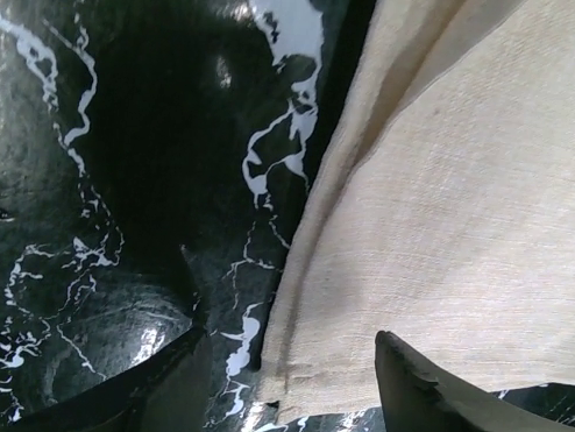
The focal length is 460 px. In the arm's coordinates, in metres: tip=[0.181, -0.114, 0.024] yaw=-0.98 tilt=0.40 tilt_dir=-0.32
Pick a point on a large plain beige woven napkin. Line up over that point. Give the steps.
Large plain beige woven napkin: pixel (488, 218)
Going straight down, the gripper lands at: (283, 312)
Error right in the image ≈ 0.077 m
Error up in the image ≈ 0.025 m
Image right, in the arm's axes = (cos(yaw), sin(yaw)) = (cos(-0.98), sin(-0.98)) = (0.557, -0.830)
Image up, in the arm's axes = (-sin(yaw), cos(yaw)) = (0.830, 0.557)
Move = error right · image right + error up · image up = 0.077 · (0.557, -0.830) + 0.025 · (0.830, 0.557) = (0.064, -0.050) m
New position = tip + move = (0.181, -0.114) + (0.064, -0.050) = (0.245, -0.164) m
Distance to move = √(0.064² + (-0.050)²) = 0.081 m
Lined up to begin with (within 0.02 m)? 0.081 ≥ 0.02, so no
